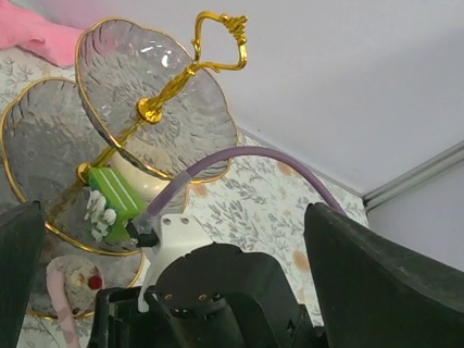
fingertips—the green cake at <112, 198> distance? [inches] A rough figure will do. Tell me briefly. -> Measured from the fingertips, the green cake at <112, 198> is 11 inches away.
